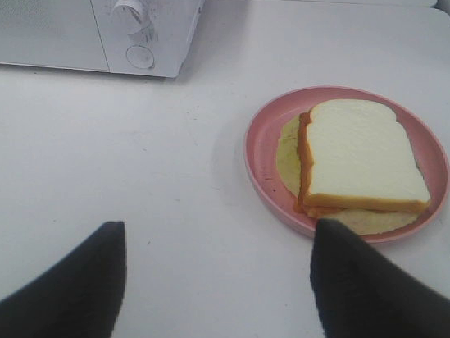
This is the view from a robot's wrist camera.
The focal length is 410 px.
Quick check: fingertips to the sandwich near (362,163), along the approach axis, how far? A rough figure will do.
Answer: 25 cm
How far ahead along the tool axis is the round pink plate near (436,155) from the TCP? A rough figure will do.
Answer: 30 cm
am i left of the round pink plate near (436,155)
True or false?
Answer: true
